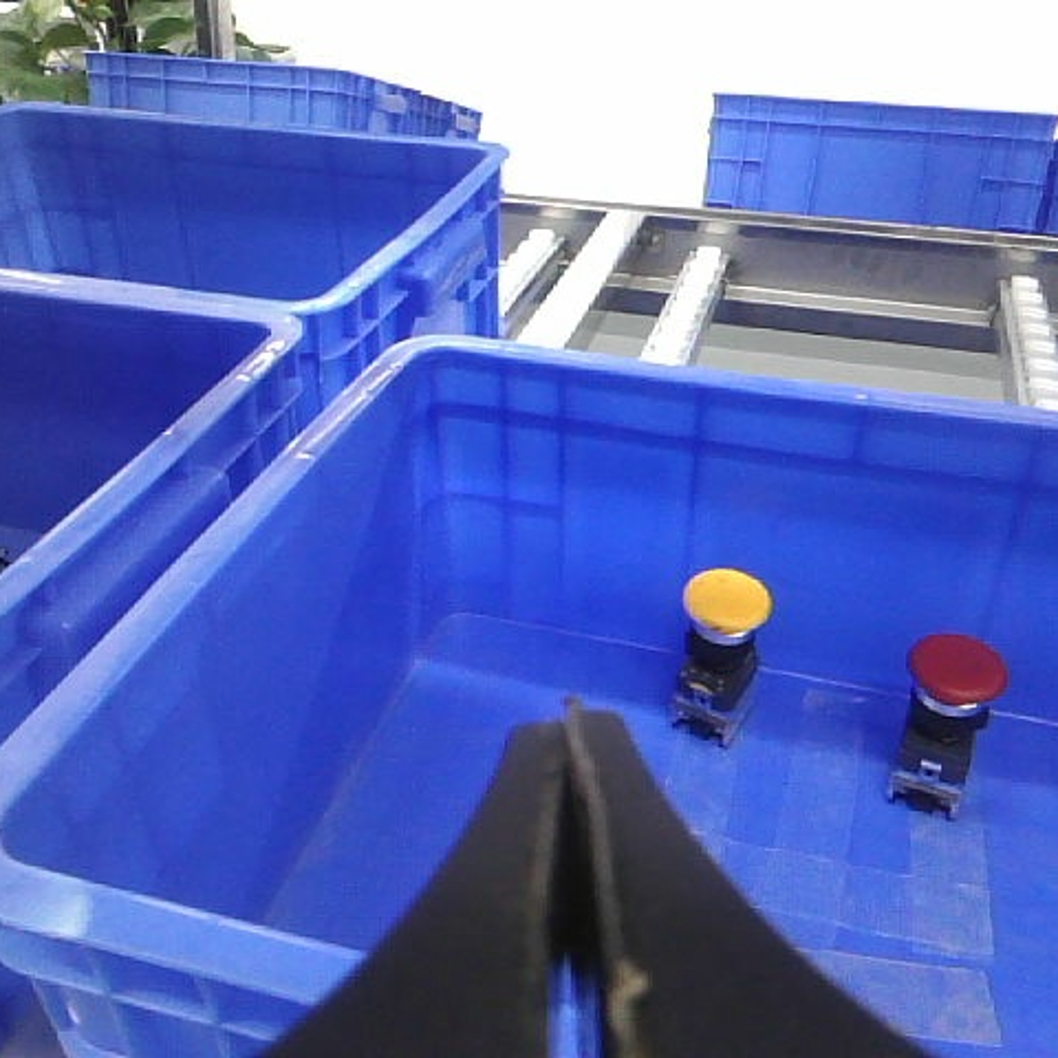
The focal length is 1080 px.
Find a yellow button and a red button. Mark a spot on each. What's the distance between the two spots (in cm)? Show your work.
Yellow button: pixel (726, 600), depth ≈ 48.3 cm
Red button: pixel (957, 671), depth ≈ 44.8 cm
Offset across the image ≈ 9.2 cm
Depth offset = 48.3 − 44.8 = 3.5 cm
Straight-line distance = √(offset across the image² + depth offset²) = √(9.2² + 3.5²) = 9.8 cm
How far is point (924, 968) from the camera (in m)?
0.42
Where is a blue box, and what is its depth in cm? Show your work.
Location: (785, 155)
Edges: (711, 149), (1045, 174)
Span in the image = √((1045 − 711)² + (174 − 149)²) = 335 px
Physical span ≈ 43.2 cm
Depth = focal length × physical span ÷ span in the image = 1080 × 43.2 ÷ 335 = 139.3 cm
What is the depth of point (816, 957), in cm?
42.9
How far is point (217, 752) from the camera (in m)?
0.38
